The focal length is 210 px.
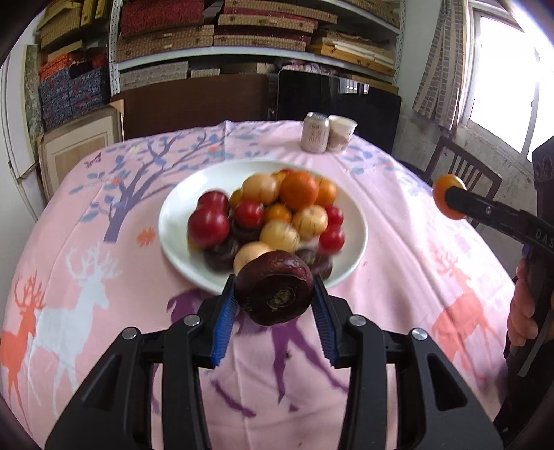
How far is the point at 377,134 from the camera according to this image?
131.8 cm

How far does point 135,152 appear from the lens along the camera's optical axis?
16.86 inches

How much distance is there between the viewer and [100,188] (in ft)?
1.040

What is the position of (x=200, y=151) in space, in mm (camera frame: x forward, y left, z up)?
(443, 166, 173)

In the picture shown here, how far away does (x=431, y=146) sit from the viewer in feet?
3.803

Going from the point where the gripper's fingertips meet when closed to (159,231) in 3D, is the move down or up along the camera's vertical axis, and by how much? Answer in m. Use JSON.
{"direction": "up", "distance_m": 0.031}

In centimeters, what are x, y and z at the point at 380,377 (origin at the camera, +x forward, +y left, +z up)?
(4.7, -3.2, -4.5)

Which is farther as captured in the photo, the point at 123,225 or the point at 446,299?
the point at 123,225

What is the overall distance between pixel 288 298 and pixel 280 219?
0.481ft

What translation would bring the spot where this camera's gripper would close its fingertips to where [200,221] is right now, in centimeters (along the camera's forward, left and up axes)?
(5.7, 6.7, 4.1)

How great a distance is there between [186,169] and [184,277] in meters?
0.255

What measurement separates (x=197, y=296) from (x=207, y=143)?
0.398 metres

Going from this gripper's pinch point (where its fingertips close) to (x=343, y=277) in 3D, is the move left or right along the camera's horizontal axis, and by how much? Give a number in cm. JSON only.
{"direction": "right", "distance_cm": 6.6}

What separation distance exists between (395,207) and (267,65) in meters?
1.195

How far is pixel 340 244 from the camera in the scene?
23.6cm

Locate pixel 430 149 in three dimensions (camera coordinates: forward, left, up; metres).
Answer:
(1.177, -1.151, 0.580)

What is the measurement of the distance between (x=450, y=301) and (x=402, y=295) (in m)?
0.086

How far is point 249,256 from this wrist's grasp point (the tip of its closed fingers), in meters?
0.062

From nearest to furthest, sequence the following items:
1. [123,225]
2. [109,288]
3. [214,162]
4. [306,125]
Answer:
[109,288] → [123,225] → [214,162] → [306,125]

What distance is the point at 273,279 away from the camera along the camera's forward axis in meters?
0.098

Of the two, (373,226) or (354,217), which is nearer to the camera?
(354,217)

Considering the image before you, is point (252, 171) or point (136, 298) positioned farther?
point (252, 171)

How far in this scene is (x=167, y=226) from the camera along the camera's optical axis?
0.222 meters

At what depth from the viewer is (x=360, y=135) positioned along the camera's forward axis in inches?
50.64

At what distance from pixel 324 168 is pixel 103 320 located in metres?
0.456

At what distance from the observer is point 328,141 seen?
49.6 centimetres

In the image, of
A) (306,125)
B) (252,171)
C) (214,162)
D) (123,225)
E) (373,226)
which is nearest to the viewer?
(123,225)
